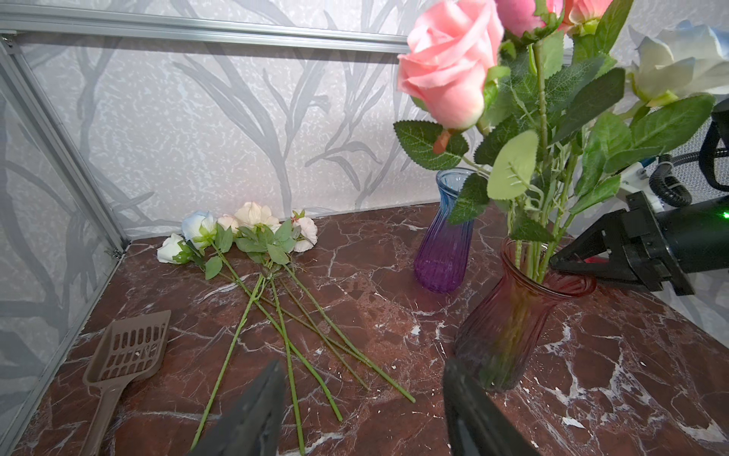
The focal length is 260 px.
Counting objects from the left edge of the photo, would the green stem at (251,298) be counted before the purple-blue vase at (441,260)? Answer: yes
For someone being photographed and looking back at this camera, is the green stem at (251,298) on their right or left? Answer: right
